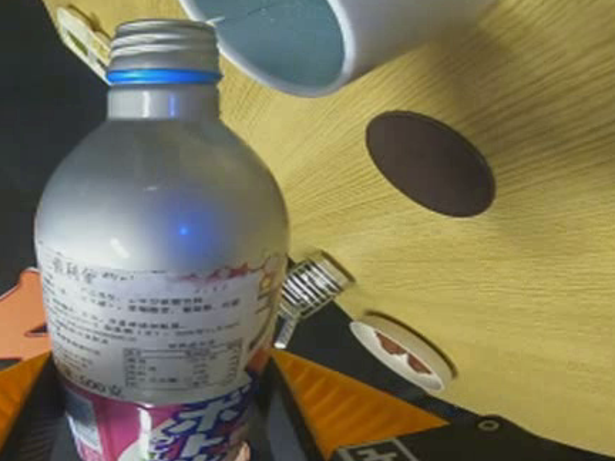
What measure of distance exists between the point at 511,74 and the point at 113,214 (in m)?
0.15

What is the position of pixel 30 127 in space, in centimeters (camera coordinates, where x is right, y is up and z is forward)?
(-39.1, 17.2, 56.8)

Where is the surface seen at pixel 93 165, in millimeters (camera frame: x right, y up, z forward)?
(-45, 16, 90)

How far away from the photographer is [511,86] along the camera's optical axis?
156 mm

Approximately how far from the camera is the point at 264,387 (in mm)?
135

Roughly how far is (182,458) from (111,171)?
0.310 feet

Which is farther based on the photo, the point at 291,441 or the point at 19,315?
the point at 19,315

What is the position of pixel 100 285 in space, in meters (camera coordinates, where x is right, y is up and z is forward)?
(-0.042, -0.014, 0.089)

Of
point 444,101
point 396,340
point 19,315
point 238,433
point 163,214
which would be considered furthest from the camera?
point 19,315

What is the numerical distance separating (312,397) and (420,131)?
148 millimetres

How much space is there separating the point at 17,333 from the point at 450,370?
1.928 ft

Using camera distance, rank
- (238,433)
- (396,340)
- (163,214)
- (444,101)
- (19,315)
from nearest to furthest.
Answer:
(163,214) → (238,433) → (444,101) → (396,340) → (19,315)

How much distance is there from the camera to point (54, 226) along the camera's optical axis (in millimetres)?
90

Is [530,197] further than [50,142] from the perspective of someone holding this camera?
No

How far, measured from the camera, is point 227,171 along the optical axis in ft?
0.32

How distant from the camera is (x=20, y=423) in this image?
8.6 cm

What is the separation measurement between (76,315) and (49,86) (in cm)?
62.4

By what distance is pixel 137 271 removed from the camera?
0.289 feet

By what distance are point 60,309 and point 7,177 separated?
0.60 m

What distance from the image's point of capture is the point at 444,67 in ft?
0.56

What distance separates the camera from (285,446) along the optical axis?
108 mm

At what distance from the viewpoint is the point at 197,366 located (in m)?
0.10
